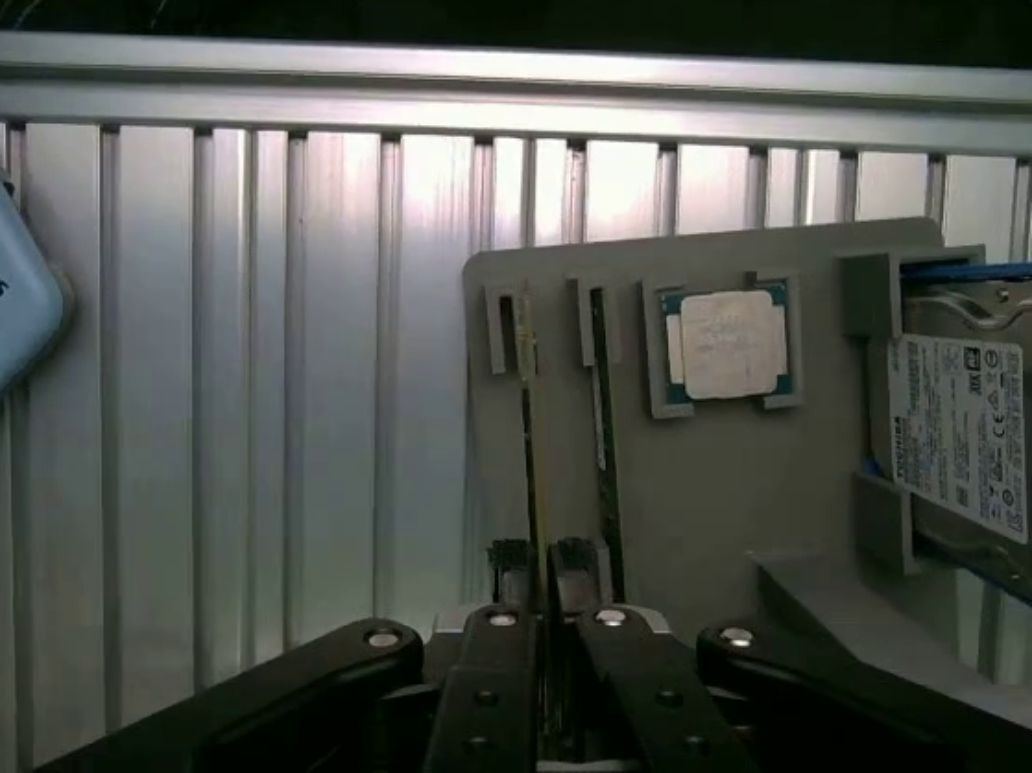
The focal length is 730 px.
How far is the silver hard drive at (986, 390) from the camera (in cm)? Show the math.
Physical span ≈ 9.9 cm
Edges: (986, 281), (986, 578)
Span in the image = 578 − 281 = 297 px
Depth = focal length × physical span ÷ span in the image = 730 × 9.9 ÷ 297 = 24.3 cm
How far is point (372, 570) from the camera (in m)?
0.320
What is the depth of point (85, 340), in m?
0.311
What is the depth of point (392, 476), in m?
0.318
